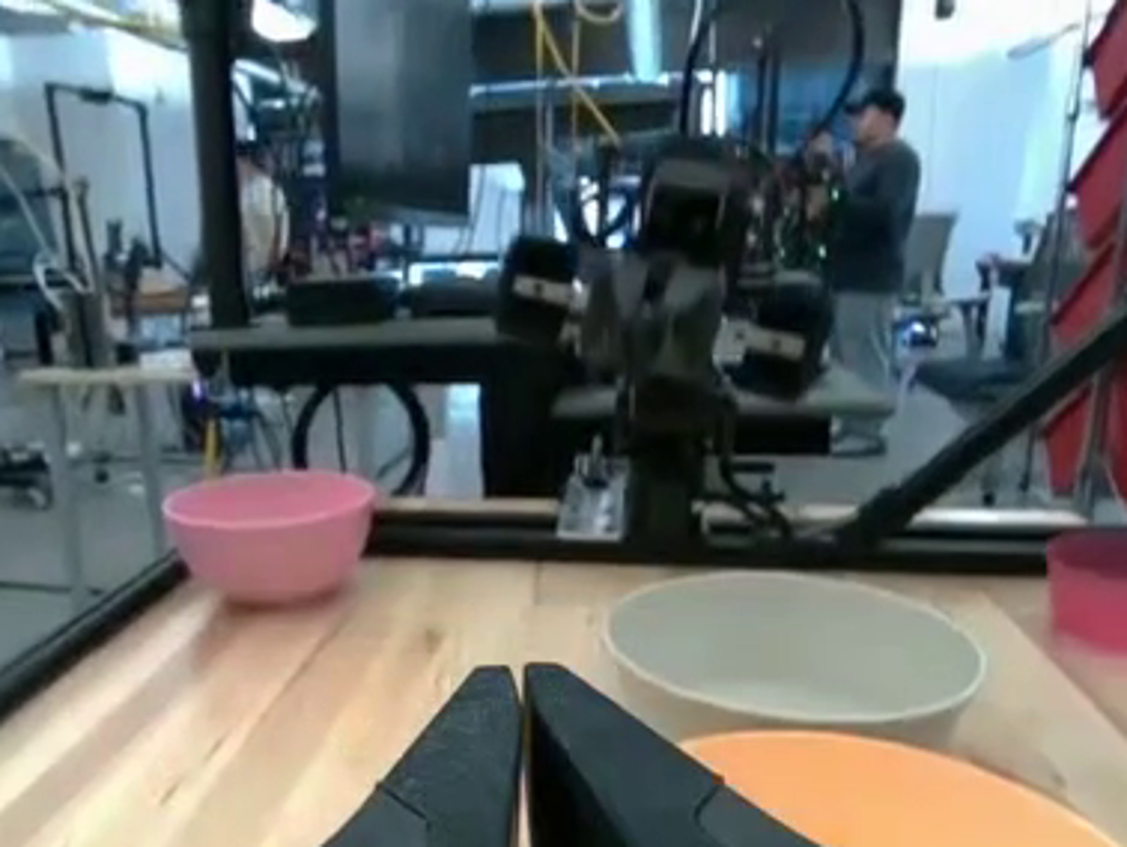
Input: So which is further, the orange bowl at pixel (946, 830) or the pink bowl at pixel (263, 529)?
A) the pink bowl B) the orange bowl
Output: A) the pink bowl
Input: width of the pink bowl at pixel (263, 529)?
A) 209 mm B) 133 mm
Output: B) 133 mm
